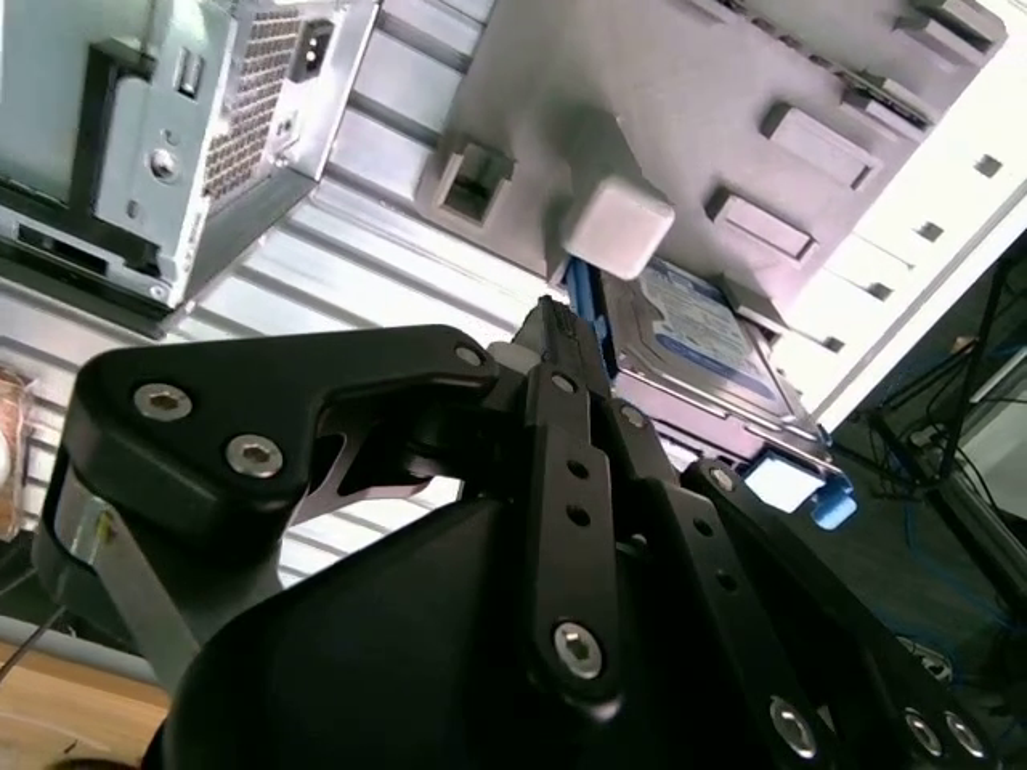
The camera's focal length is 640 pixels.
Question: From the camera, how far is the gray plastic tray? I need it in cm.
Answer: 30.7 cm

